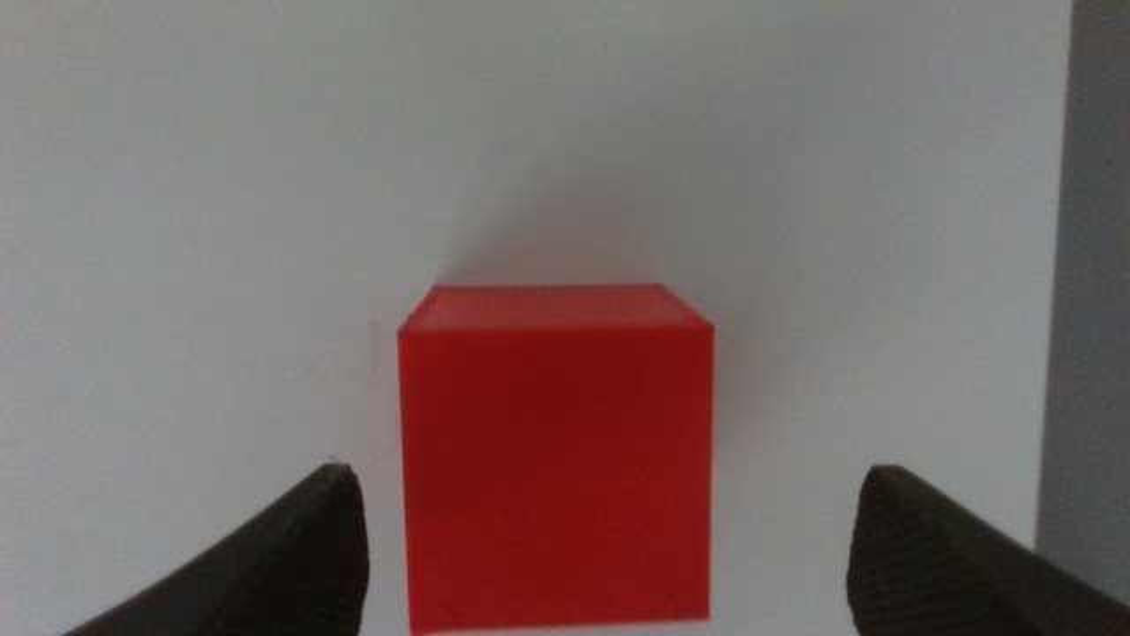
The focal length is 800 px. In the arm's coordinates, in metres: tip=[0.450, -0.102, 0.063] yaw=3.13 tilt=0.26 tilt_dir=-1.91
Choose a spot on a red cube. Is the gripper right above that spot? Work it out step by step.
Red cube: at (557, 454)
Going straight down, the gripper lands at: (599, 527)
Offset right in the picture ~ -0.006 m
Offset up in the picture ~ 0.011 m
Picture right, in the arm's axes = (cos(yaw), sin(yaw)) = (cos(3.13), sin(3.13)) = (-1.000, 0.012)
Picture up, in the arm's axes = (-sin(yaw), cos(yaw)) = (-0.012, -1.000)
Move = offset right * picture right + offset up * picture up = -0.006 * (-1.000, 0.012) + 0.011 * (-0.012, -1.000) = (0.006, -0.011) m
Target = tip + move = (0.450, -0.102) + (0.006, -0.011) = (0.456, -0.113) m
Length of the move = sqrt(0.006**2 + (-0.011)**2) = 0.013 m
Lined up (within 0.02 m)? 0.013 < 0.02, so yes
